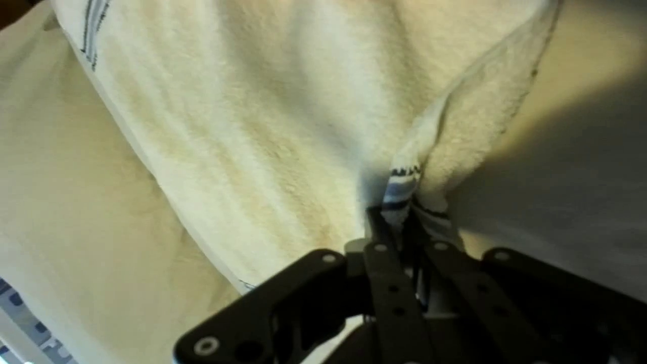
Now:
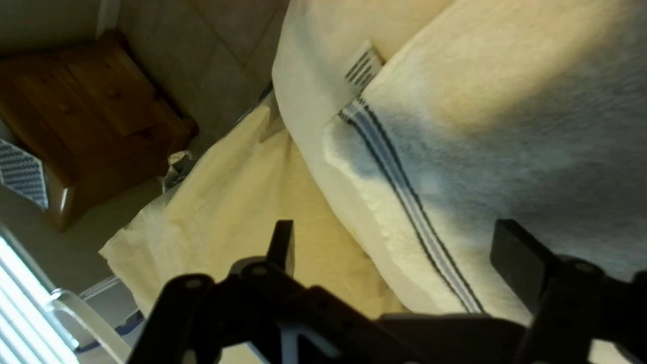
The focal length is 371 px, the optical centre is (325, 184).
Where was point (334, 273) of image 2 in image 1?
[109, 156]
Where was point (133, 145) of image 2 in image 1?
hidden
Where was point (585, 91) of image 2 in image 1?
out of view
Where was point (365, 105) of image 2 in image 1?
out of view
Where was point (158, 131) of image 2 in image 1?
hidden
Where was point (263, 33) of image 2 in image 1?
out of view
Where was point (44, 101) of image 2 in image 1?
out of view
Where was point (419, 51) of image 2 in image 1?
out of view
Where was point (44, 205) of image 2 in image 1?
out of view
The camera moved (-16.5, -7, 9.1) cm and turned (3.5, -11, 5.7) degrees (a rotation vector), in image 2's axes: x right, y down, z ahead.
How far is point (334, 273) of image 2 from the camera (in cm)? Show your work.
In image 1: (109, 156)
Lens distortion: small
Corrected for the turn = (109, 156) rotated by (-3.5, 11, -5.7) degrees = (195, 197)
Parallax in x = 195 − 334 = -139 px
Pixels from centre = 195 − 325 = -130 px
Depth = (focal length × move right − pixels from centre × move ahead) / parallax = (371 × (-16.5) − (-130) × 9.1) / (-139) = (-6121.5 − (-1183)) / (-139) = -4938.5 / (-139) = 35.5 cm
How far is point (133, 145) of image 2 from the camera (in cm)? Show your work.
In image 1: hidden, so can't triangulate
Estimated depth ≈ 165.8 cm
